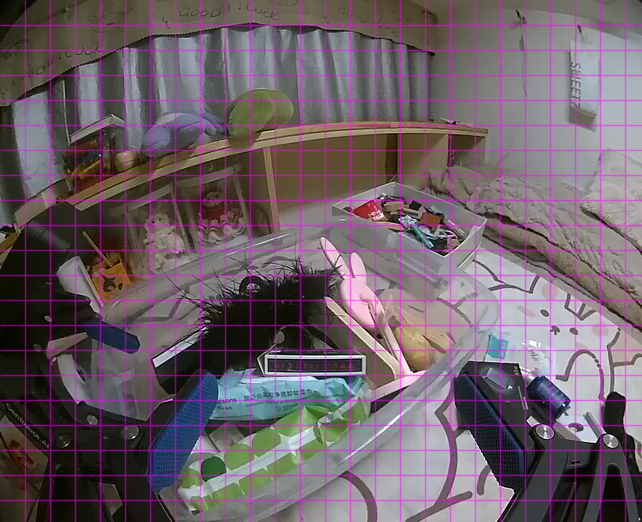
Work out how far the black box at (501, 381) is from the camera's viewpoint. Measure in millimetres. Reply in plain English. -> Close to 321 millimeters.
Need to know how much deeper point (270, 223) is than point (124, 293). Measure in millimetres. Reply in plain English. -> Around 424 millimeters, I think.
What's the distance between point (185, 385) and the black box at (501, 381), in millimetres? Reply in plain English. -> ~412 millimeters
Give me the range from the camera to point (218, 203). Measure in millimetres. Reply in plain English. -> Roughly 700 millimeters from the viewpoint.
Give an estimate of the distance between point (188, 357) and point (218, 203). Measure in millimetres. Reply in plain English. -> I get 501 millimeters.
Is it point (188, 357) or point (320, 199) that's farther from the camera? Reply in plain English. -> Point (320, 199), by depth.
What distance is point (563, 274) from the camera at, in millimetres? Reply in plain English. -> Around 568 millimeters.
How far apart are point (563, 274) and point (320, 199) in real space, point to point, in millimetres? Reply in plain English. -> The distance is about 844 millimeters.
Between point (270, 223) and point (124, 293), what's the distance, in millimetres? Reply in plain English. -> It's about 453 millimeters.
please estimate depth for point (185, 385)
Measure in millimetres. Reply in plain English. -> Somewhere near 90 millimeters.
